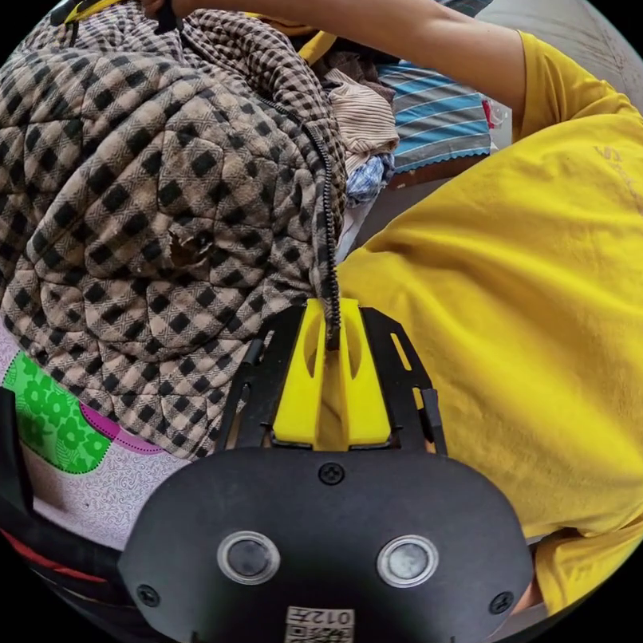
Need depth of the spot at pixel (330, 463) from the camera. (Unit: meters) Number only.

0.052

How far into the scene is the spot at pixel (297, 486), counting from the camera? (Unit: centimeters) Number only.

4.7

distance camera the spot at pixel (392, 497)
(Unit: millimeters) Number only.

44

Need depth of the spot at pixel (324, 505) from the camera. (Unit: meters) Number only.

0.044

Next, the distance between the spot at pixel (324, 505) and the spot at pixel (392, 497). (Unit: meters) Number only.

0.017

